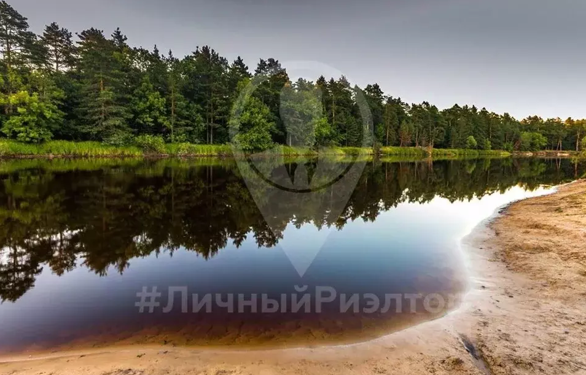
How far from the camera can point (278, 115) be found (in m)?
77.3

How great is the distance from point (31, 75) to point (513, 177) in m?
70.8

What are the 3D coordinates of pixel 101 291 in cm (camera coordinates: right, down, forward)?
(-459, 249, 765)

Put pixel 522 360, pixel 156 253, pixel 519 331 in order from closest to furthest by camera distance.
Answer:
pixel 522 360
pixel 519 331
pixel 156 253

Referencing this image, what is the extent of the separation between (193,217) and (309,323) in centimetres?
1032

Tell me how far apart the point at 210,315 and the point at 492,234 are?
11873mm

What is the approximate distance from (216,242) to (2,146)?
47.0 metres

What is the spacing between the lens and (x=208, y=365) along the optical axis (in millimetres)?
4800

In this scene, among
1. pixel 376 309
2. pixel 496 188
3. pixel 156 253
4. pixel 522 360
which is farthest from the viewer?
pixel 496 188

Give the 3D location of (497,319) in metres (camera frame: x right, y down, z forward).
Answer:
(4.07, 2.63, 6.12)

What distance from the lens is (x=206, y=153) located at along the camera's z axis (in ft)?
202

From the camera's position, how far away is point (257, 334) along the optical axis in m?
5.90

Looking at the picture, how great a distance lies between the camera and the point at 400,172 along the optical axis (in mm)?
43637

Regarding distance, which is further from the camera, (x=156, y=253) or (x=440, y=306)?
(x=156, y=253)

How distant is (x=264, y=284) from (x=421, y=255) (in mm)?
5693

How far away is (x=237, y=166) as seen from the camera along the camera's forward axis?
4710cm

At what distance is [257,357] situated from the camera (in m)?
5.11

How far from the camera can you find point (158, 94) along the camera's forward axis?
60.3m

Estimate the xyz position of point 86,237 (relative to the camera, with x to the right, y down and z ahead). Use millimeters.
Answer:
(-7597, 1829, 11745)

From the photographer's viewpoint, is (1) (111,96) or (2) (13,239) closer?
(2) (13,239)

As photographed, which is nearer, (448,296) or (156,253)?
(448,296)

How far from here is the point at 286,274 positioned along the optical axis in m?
8.96

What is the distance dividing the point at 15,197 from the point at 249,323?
18.6 metres
